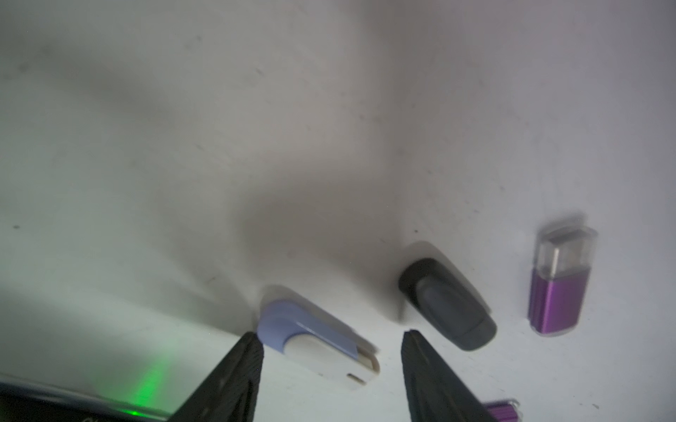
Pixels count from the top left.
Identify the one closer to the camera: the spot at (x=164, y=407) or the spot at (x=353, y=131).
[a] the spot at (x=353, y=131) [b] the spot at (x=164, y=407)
a

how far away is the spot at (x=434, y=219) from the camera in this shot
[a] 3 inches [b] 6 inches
a

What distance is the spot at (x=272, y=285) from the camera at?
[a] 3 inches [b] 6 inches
a

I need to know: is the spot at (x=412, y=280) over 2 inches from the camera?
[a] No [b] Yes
b

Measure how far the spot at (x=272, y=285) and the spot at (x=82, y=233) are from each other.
2 inches.

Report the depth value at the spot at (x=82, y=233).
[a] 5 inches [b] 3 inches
b

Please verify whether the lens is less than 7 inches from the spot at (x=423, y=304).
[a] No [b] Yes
b

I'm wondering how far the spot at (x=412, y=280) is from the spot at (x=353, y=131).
2 inches.

